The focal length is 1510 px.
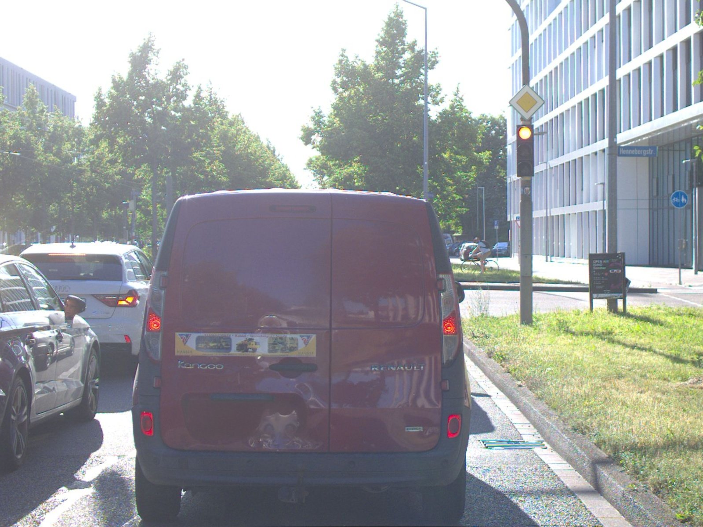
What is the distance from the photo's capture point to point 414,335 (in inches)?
297

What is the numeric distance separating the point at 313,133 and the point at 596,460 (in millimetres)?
60594

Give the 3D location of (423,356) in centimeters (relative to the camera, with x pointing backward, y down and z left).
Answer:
(-750, 46, -36)

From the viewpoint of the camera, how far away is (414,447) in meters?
7.51

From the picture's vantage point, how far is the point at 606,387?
1364 centimetres

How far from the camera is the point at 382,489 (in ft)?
24.5

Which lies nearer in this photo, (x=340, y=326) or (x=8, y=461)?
(x=340, y=326)

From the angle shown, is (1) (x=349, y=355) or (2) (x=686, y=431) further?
(2) (x=686, y=431)

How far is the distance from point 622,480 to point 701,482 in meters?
0.55

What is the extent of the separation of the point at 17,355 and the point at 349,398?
2885 mm

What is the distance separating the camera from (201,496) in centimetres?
797

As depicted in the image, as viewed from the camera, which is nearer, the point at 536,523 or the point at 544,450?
the point at 536,523

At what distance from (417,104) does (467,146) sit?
133 inches

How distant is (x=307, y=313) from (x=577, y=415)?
5060 millimetres

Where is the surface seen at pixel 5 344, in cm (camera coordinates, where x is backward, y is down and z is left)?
(-947, 51, 217)

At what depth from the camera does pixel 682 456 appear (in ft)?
31.5

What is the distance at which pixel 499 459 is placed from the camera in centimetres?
1080

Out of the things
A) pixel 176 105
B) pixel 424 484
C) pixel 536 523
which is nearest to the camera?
pixel 424 484

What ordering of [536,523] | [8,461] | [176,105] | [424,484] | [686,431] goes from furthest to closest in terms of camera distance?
[176,105], [686,431], [8,461], [536,523], [424,484]

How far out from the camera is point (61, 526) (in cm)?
789

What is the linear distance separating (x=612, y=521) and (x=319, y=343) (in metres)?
2.09

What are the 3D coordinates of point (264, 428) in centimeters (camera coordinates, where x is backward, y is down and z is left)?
(-759, 83, 44)

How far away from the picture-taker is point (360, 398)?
748 cm
